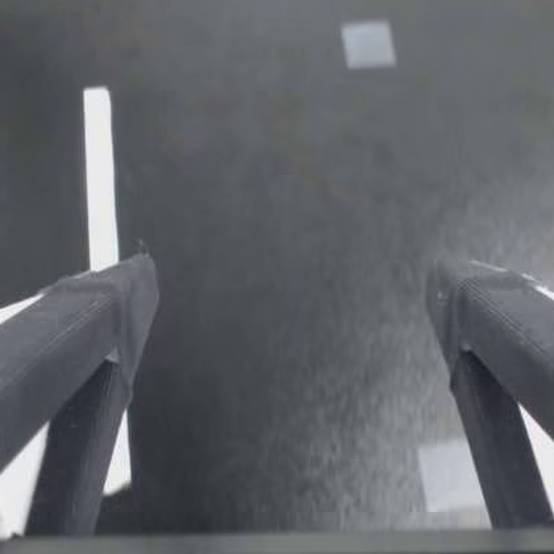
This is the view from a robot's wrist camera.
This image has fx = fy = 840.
breadth of the small grey square at (369,44) (centimeters):
1.9
camera-to-white strip at (103,234) distance (centimeters):
29.4
Euclidean the small grey square at (369,44)–the white strip at (103,234) (centimeters):
12.3
